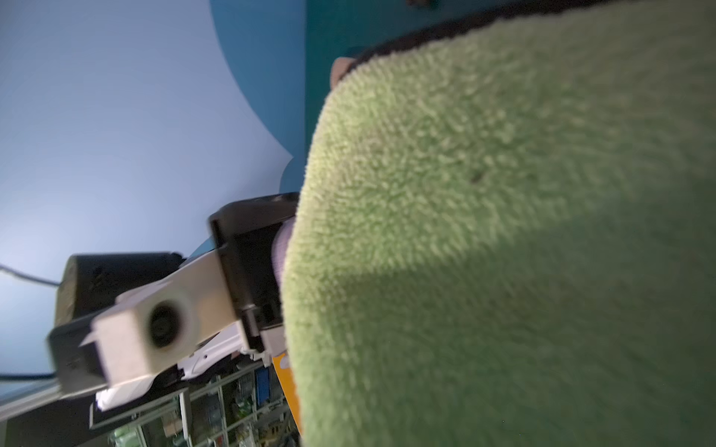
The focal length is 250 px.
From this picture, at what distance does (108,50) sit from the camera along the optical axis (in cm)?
49.5

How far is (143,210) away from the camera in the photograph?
0.61 metres

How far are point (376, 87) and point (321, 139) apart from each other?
0.02 m

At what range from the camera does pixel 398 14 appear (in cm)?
38.3

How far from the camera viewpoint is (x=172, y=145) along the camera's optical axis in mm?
603

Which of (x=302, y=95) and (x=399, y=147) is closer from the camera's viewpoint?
(x=399, y=147)

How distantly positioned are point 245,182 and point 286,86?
10.89 inches

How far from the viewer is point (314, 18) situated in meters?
0.62

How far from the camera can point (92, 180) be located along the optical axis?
543 mm

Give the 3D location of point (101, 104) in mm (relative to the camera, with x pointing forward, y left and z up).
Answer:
(514, 524, 215)

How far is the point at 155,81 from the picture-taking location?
55.0cm

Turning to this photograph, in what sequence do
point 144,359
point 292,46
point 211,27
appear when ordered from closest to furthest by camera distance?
point 144,359 → point 211,27 → point 292,46

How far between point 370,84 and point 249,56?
28.32 inches

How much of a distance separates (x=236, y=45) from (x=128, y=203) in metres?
0.44

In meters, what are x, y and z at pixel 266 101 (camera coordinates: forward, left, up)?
(0.682, 0.247, 0.292)

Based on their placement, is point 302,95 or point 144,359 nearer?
point 144,359

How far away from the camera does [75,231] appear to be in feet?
1.82

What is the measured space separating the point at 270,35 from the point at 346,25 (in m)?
0.25

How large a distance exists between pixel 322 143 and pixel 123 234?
2.561 feet

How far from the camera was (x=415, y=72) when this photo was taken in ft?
0.19

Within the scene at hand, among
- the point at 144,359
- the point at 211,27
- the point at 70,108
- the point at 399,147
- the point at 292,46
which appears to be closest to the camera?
the point at 399,147

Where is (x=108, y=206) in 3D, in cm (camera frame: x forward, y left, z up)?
(57.3, 57.0, 2.1)

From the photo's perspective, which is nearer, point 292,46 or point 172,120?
point 172,120
